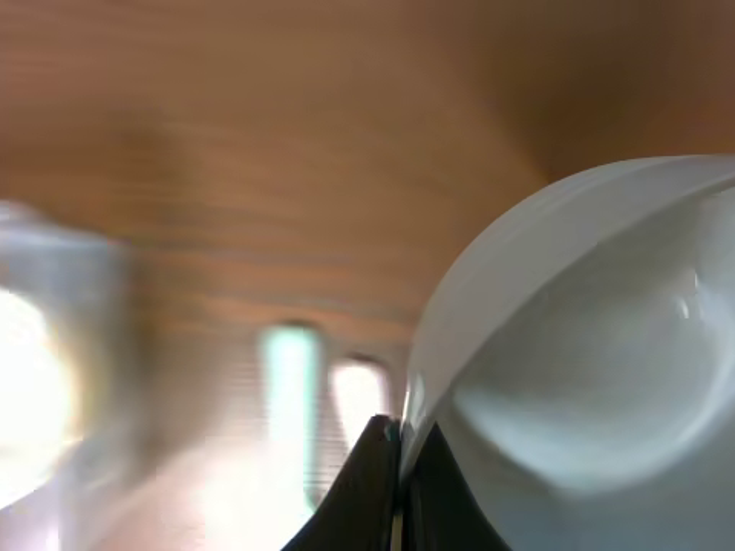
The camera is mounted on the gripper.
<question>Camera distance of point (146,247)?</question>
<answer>About 32.9cm.</answer>
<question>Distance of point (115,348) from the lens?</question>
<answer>Its depth is about 32.9cm.</answer>
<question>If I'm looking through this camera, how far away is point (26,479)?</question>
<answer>Estimated at 33.1cm.</answer>
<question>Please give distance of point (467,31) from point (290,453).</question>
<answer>About 29.3cm, straight-line.</answer>
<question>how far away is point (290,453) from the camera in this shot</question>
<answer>Depth: 31.9cm.</answer>
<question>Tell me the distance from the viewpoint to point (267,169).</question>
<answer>Looks like 32.4cm.</answer>
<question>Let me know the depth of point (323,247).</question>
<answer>I'd estimate 32.0cm.</answer>
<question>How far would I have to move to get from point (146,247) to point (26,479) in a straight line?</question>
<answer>I get 16.9cm.</answer>
